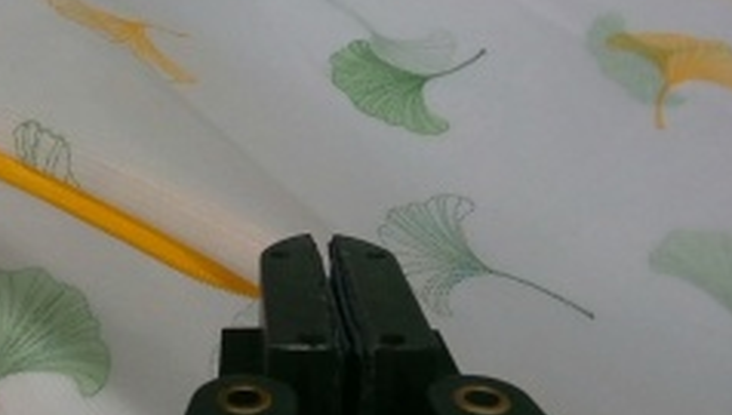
Measured from the camera, the orange zip at x=78, y=201 is 0.19 m away.
Measured in 3D, the distance from the orange zip at x=78, y=201 to pixel x=567, y=59 is 0.18 m.
The distance from the camera to pixel x=567, y=59 minus the distance to pixel x=330, y=391 comes out to 0.19 m.
The picture puts pixel x=730, y=241 at a depth of 0.22 m.
Between pixel x=96, y=410 and pixel x=398, y=32, the more distant from the lens is pixel x=398, y=32.
Between pixel x=681, y=321 and pixel x=130, y=391, the one closer to the camera is pixel x=130, y=391.
